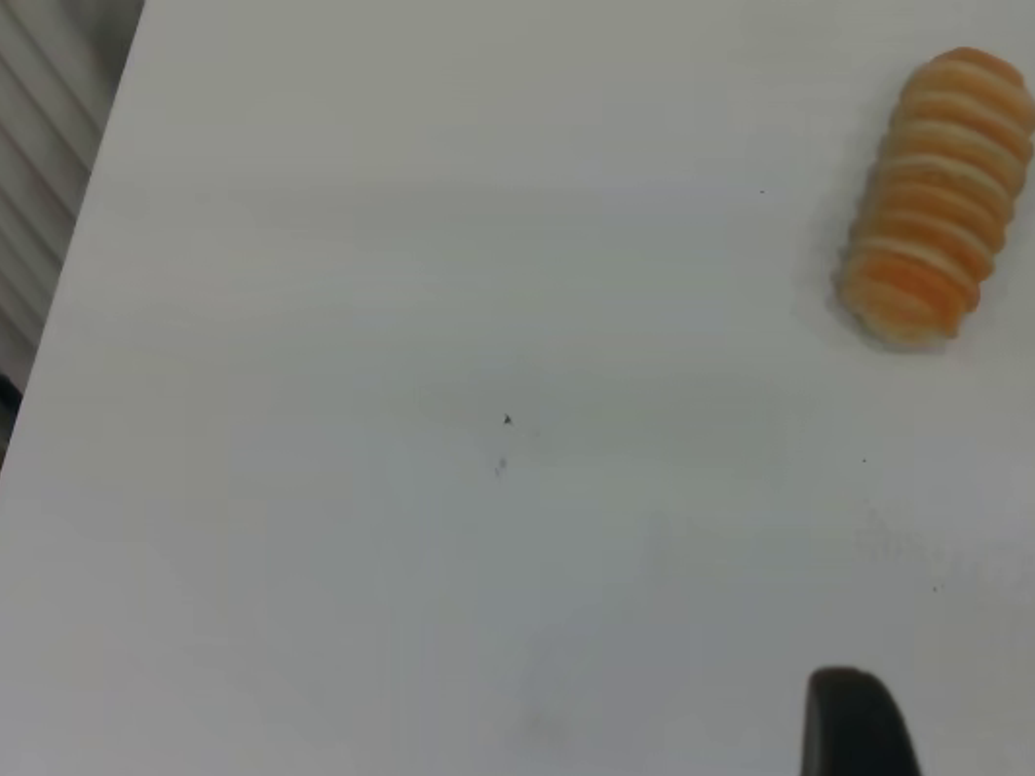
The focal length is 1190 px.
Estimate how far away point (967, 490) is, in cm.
50.6
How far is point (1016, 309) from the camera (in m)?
0.538
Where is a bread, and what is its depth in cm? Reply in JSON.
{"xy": [956, 155], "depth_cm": 51.8}
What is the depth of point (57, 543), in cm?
50.7
